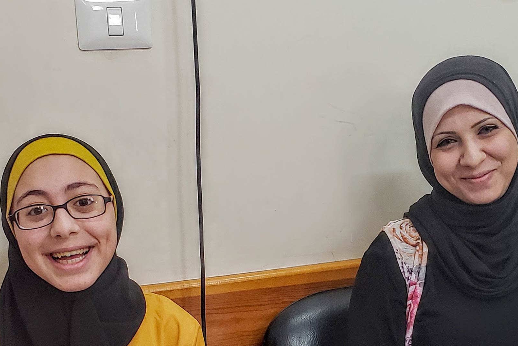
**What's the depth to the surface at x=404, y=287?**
about 134.9 centimeters

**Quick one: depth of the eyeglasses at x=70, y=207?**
about 118.5 centimeters

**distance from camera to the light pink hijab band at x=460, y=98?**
about 130.0 centimeters

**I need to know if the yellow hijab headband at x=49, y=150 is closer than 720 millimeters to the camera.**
nope

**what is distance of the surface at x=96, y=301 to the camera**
about 120.1 centimeters

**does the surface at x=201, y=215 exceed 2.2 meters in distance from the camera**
nope

